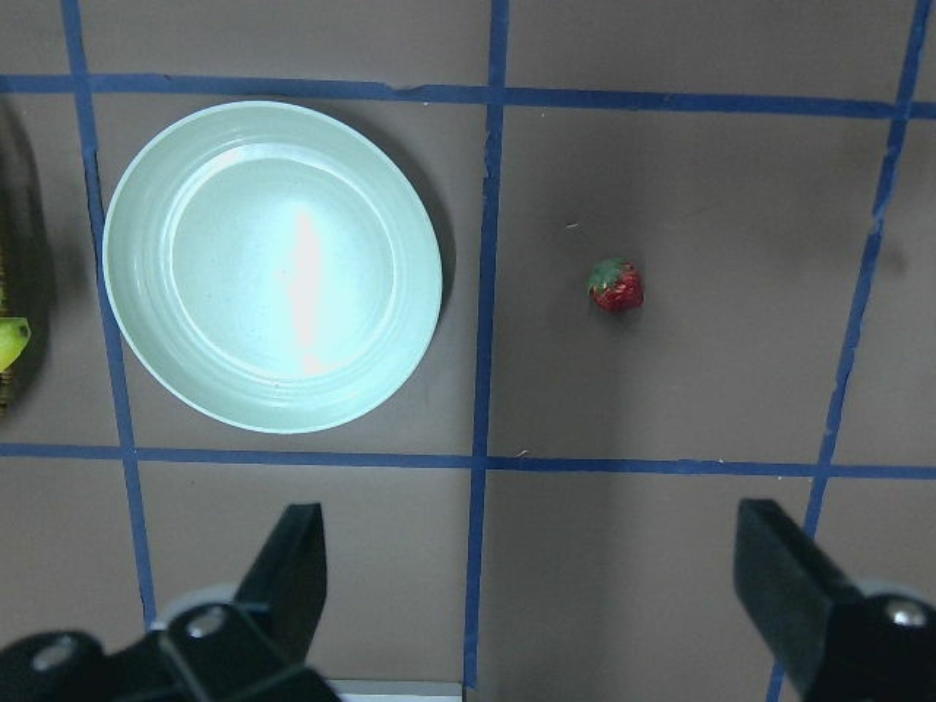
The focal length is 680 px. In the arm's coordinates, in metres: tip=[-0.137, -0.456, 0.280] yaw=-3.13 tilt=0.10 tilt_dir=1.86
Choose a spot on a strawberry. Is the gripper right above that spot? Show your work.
Strawberry: at (617, 285)
Where the gripper would land: (495, 277)
Offset right in the picture ≈ 0.072 m
Offset up in the picture ≈ -0.002 m
Picture right, in the arm's axes = (cos(yaw), sin(yaw)) = (cos(-3.13), sin(-3.13)) = (-1.000, -0.012)
Picture up, in the arm's axes = (-sin(yaw), cos(yaw)) = (0.012, -1.000)
Move = offset right · picture right + offset up · picture up = 0.072 · (-1.000, -0.012) + (-0.002) · (0.012, -1.000) = (-0.072, 0.001) m
New position = tip + move = (-0.137, -0.456) + (-0.072, 0.001) = (-0.209, -0.455) m
Distance to move = √((-0.072)² + 0.001²) = 0.072 m
Lined up (within 0.02 m)? 0.072 ≥ 0.02, so no
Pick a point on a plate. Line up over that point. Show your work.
Plate: at (272, 263)
Where the gripper would land: (495, 277)
Offset right in the picture ≈ -0.138 m
Offset up in the picture ≈ 0.013 m
Picture right, in the arm's axes = (cos(yaw), sin(yaw)) = (cos(-3.13), sin(-3.13)) = (-1.000, -0.012)
Picture up, in the arm's axes = (-sin(yaw), cos(yaw)) = (0.012, -1.000)
Move = offset right · picture right + offset up · picture up = -0.138 · (-1.000, -0.012) + 0.013 · (0.012, -1.000) = (0.138, -0.011) m
New position = tip + move = (-0.137, -0.456) + (0.138, -0.011) = (0.001, -0.467) m
Distance to move = √(0.138² + (-0.011)²) = 0.138 m
Lined up already (within 0.02 m)? 0.138 ≥ 0.02, so no
